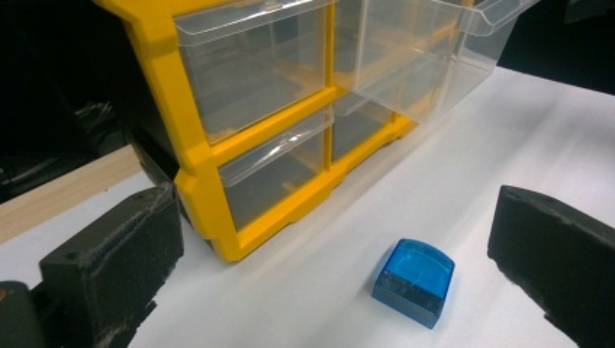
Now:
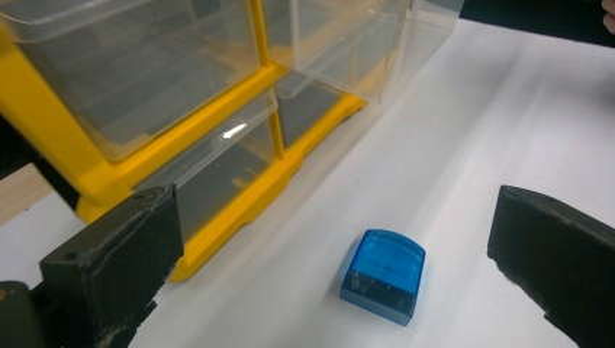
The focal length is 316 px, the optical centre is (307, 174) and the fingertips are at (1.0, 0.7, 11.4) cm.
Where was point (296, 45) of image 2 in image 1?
[358, 70]
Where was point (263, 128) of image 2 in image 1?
[314, 141]
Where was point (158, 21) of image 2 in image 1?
[241, 43]
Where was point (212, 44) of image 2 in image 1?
[284, 66]
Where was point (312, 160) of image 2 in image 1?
[354, 175]
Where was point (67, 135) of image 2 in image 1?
[188, 115]
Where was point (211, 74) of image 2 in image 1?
[280, 89]
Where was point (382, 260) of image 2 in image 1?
[413, 266]
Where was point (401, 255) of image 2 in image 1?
[431, 264]
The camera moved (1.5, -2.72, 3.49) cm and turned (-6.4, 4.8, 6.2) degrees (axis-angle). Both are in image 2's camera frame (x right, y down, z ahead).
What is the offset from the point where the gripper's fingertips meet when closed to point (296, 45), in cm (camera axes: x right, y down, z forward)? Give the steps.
In image 1: (358, 70)
Lens distortion: small
With the camera's turn undone = (358, 70) rotated by (6.4, -4.8, -6.2) degrees = (319, 27)
Parallax in x = 319 − 296 = 23 px
Pixels from centre = 319 − 307 = 12 px
Depth = (focal length × move right − pixels from centre × move ahead) ÷ parallax = (316 × 1.5 − 12 × 3.49) ÷ 23 = (474 − 41.88) ÷ 23 = 432.12 ÷ 23 = 18.8 cm
Right of the camera = (x − centre x) × depth ÷ focal length = (296 − 307) × 18.8 ÷ 316 = -0.7 cm
Down from the camera = (y − centre y) × depth ÷ focal length = (45 − 174) × 18.8 ÷ 316 = -7.7 cm
From the fingertips = (right, down, depth) − fingertips = (-0.7, -7.7, 18.8) − (1.0, 0.7, 11.4) = (-1.7, -8.4, 7.4) cm
Would closing now pinch that exact spot? no
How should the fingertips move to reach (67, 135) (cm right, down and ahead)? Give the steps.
In image 1: (188, 115)
Lens distortion: small
With the camera's turn undone = (188, 115) rotated by (6.4, -4.8, -6.2) degrees = (145, 90)
Parallax in x = 145 − 67 = 78 px
Pixels from centre = 145 − 307 = -162 px
Depth = (focal length × move right − pixels from centre × move ahead) ÷ parallax = (316 × 1.5 − (-162) × 3.49) ÷ 78 = (474 − (-565.38)) ÷ 78 = 1039.38 ÷ 78 = 13.3 cm
Right of the camera = (x − centre x) × depth ÷ focal length = (67 − 307) × 13.3 ÷ 316 = -10.1 cm
Down from the camera = (y − centre y) × depth ÷ focal length = (135 − 174) × 13.3 ÷ 316 = -1.6 cm
From the fingertips = (right, down, depth) − fingertips = (-10.1, -1.6, 13.3) − (1.0, 0.7, 11.4) = (-11.1, -2.3, 1.9) cm
Would closing now pinch that exact spot? no
